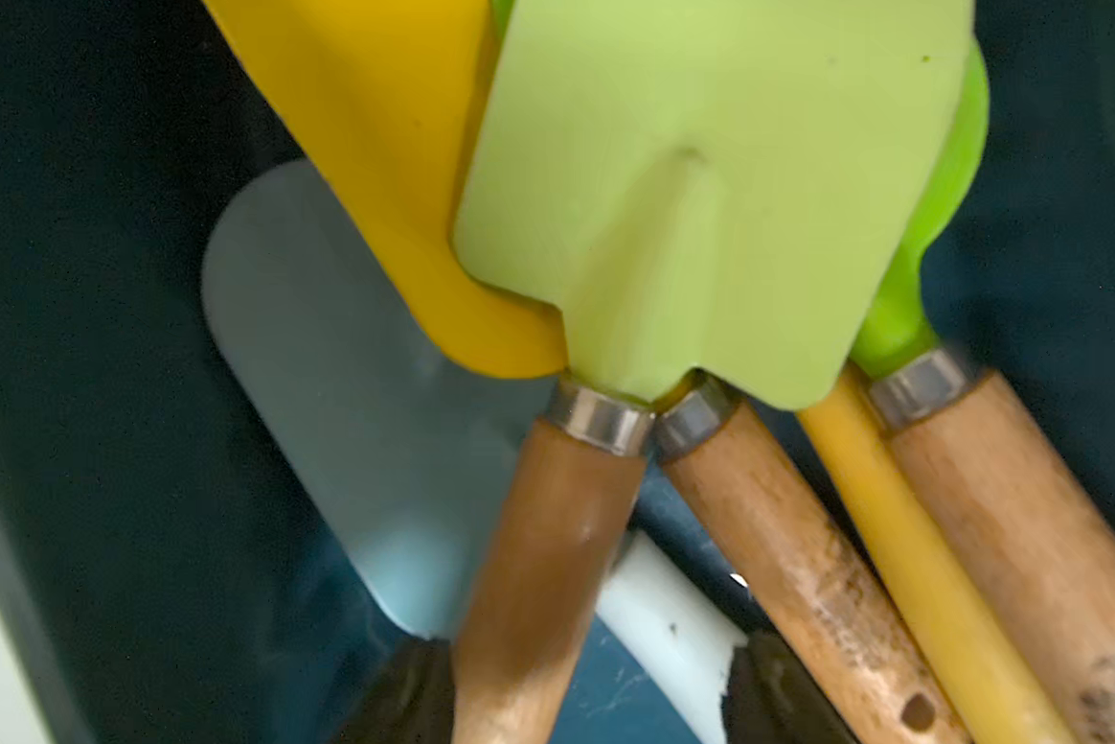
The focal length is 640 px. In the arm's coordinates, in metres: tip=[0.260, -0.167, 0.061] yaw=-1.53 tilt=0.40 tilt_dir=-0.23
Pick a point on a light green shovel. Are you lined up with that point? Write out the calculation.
Light green shovel: pixel (720, 81)
Going straight down, the gripper lands at: (587, 640)
Offset right in the picture ≈ 0.022 m
Offset up in the picture ≈ 0.083 m
Picture right, in the arm's axes = (cos(yaw), sin(yaw)) = (cos(-1.53), sin(-1.53)) = (0.041, -0.999)
Picture up, in the arm's axes = (-sin(yaw), cos(yaw)) = (0.999, 0.041)
Move = offset right × picture right + offset up × picture up = 0.022 × (0.041, -0.999) + 0.083 × (0.999, 0.041) = (0.084, -0.019) m
Goal = tip + move = (0.260, -0.167) + (0.084, -0.019) = (0.344, -0.186) m
Length of the move = √(0.084² + (-0.019)²) = 0.086 m
Lined up (within 0.02 m)? 0.086 ≥ 0.02, so no
